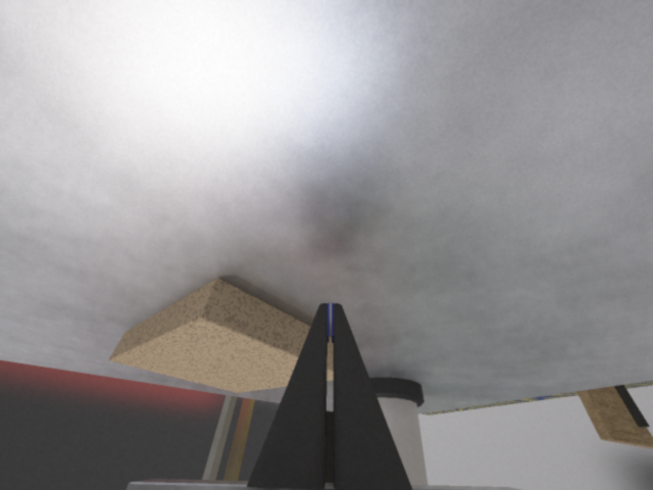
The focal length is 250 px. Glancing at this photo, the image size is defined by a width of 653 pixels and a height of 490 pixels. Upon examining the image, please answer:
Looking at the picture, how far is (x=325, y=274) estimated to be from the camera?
0.488 ft

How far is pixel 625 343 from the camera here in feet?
0.63

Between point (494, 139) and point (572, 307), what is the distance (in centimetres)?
14.4

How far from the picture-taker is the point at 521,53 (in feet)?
0.22

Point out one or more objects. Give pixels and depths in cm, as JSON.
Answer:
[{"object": "box", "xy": [219, 341], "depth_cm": 16.9}]

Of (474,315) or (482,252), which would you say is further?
(474,315)

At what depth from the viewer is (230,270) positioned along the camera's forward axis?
15.2cm

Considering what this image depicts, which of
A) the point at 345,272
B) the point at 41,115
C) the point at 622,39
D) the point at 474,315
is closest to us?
the point at 622,39

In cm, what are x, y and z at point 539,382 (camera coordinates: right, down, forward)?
(23.5, 15.2, 28.1)

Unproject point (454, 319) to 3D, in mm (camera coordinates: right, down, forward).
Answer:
(91, 53, 181)

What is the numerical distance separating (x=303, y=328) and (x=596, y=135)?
18.6cm

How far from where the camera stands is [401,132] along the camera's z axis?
0.08 m

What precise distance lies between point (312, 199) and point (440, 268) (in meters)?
0.08

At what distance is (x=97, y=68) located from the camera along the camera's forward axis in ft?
0.25

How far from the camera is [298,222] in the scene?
118mm

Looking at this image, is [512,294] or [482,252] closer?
[482,252]

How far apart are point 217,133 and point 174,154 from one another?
2.1 cm

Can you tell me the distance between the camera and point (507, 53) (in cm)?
6.6
